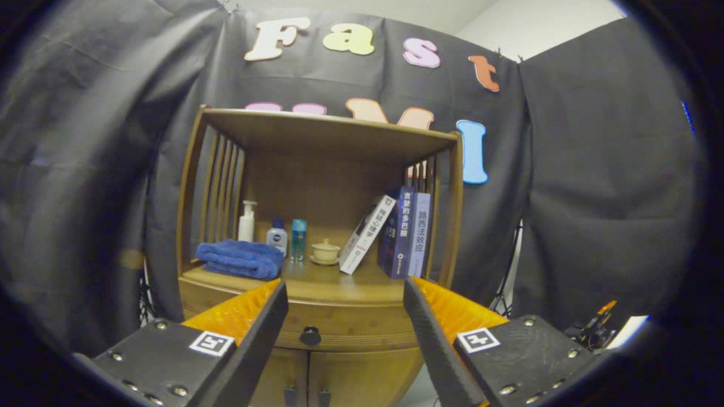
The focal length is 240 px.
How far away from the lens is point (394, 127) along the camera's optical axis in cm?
47.2

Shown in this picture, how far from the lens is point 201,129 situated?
407 millimetres

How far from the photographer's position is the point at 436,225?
1.855 feet

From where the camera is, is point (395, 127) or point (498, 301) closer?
point (395, 127)

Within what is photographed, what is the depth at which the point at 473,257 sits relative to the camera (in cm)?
94.1

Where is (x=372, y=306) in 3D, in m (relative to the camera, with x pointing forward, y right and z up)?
(0.416, 0.022, -0.222)

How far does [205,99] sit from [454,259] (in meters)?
1.05

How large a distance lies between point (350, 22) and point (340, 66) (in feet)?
1.50

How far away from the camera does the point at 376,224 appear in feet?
2.04

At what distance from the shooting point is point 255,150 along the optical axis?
2.371ft

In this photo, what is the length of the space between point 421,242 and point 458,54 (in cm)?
127.1

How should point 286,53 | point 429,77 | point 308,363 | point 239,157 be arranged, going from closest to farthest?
point 308,363 → point 239,157 → point 286,53 → point 429,77

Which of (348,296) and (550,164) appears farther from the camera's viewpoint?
(550,164)

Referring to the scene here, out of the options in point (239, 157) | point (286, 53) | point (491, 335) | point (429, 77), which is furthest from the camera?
point (429, 77)

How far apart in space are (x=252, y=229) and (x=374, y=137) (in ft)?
1.53

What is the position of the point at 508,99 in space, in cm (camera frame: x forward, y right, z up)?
(107.1, 84.7, 65.5)

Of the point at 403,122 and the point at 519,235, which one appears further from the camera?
the point at 519,235

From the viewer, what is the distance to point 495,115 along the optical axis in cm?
102.7

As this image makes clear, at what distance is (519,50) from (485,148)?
45.10 inches

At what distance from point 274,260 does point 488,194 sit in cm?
88.4

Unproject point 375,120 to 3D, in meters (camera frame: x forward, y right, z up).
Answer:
(0.897, 0.055, 0.372)

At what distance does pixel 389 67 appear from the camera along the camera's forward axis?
959 millimetres

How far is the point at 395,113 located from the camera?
922mm
